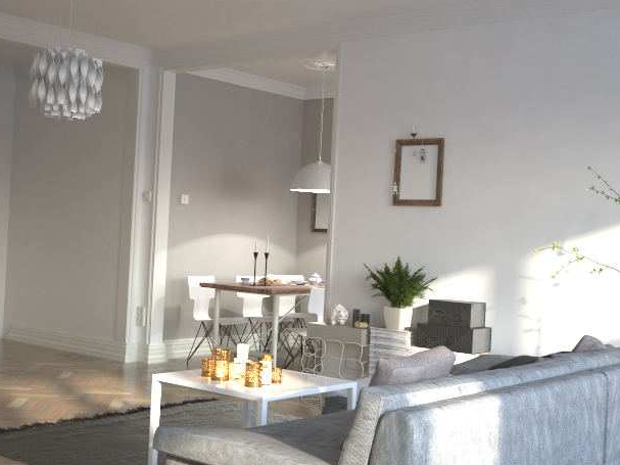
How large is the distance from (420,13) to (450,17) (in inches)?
9.0

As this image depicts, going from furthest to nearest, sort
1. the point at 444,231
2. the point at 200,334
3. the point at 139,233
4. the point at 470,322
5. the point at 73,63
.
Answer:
the point at 200,334
the point at 139,233
the point at 444,231
the point at 470,322
the point at 73,63

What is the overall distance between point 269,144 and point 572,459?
6.34 metres

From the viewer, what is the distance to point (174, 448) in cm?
319

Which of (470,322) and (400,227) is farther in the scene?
(400,227)

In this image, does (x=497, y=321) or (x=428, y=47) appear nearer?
(x=497, y=321)

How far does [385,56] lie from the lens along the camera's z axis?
6539mm

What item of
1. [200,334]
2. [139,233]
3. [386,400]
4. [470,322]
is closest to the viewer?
[386,400]

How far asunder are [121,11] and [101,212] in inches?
89.1

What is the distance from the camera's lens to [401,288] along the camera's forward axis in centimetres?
609

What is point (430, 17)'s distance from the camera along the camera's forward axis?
625cm

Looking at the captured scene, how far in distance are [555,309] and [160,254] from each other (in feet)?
12.5

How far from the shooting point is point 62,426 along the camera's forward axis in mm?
5360

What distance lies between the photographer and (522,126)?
5829 mm

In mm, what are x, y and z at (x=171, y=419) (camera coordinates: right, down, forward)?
(-872, 1174, 5698)

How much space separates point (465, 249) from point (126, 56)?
364 centimetres

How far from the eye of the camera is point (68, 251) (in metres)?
8.66

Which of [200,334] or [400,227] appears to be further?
[200,334]

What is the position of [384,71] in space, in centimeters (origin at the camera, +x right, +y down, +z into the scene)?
(54, -117, 654)

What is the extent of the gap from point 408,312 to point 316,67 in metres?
3.24

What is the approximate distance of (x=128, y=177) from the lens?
26.6ft

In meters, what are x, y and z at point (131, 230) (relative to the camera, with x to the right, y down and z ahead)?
(-1.59, -0.02, 8.06)

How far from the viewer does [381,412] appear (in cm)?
272
